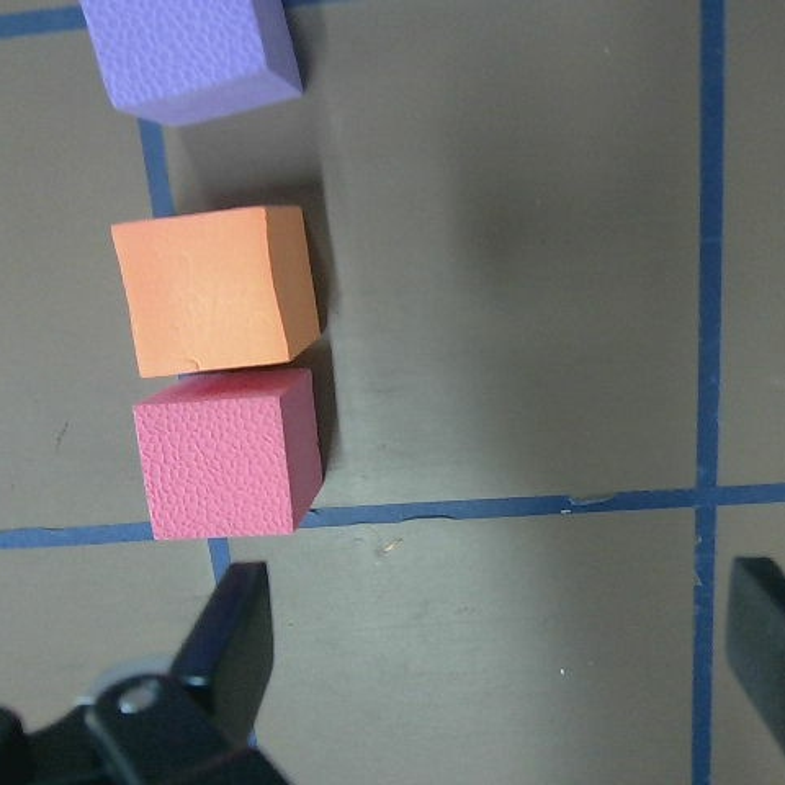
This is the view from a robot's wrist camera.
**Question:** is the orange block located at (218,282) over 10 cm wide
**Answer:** no

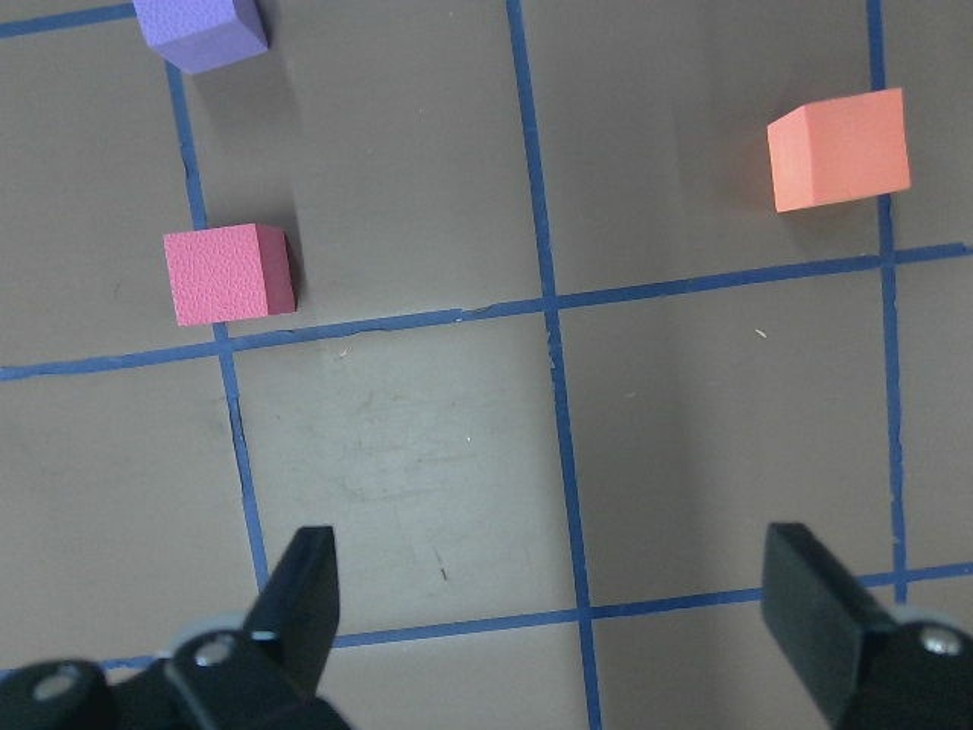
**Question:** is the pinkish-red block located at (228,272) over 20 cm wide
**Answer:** no

